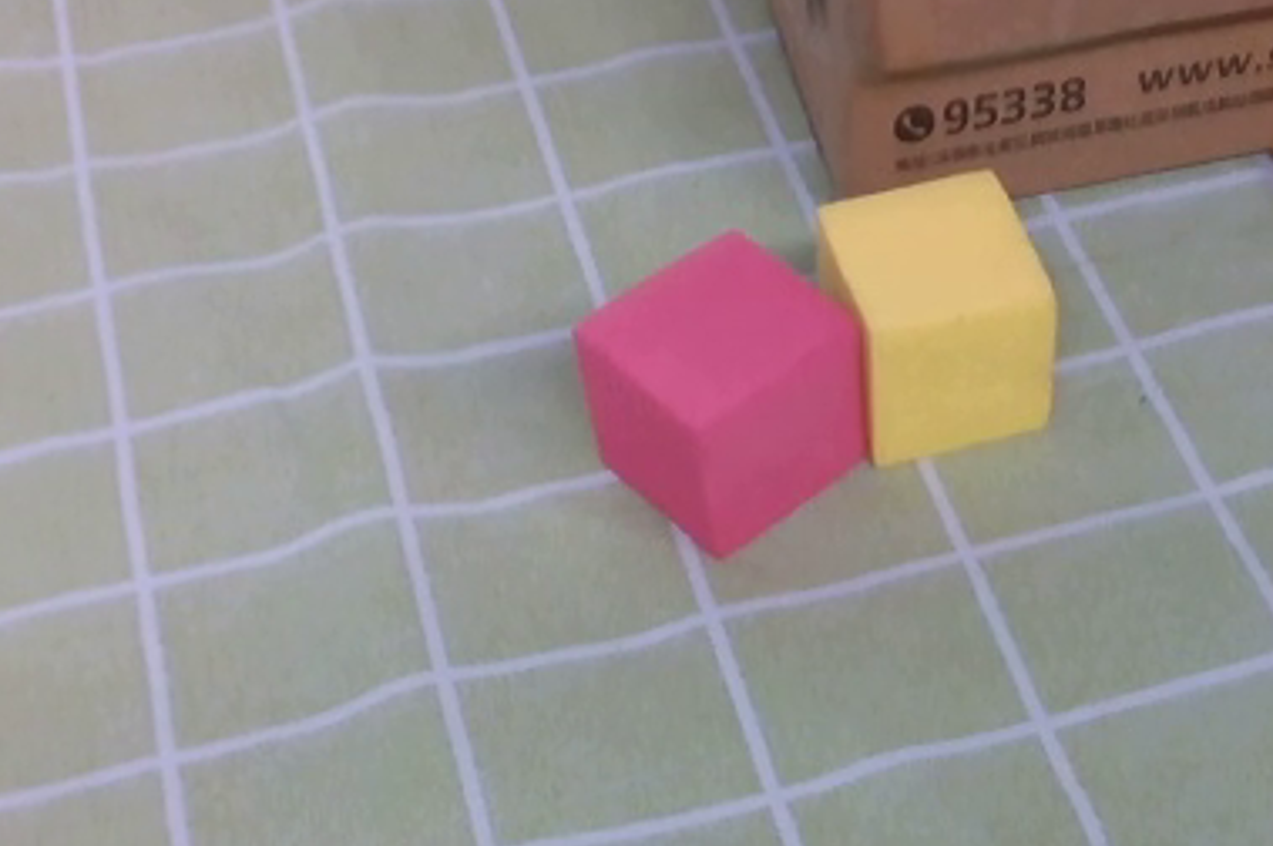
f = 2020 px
> Width of the yellow cube at column 935, row 260 please. Measure in cm. Round it.
3 centimeters
> Looking at this photo, what's the depth of the yellow cube at column 935, row 260? Measure in cm. Round it.
38 centimeters
> What would a ruler say the yellow cube at column 935, row 260 is, lengthwise? Measure in cm. Round it.
5 centimeters
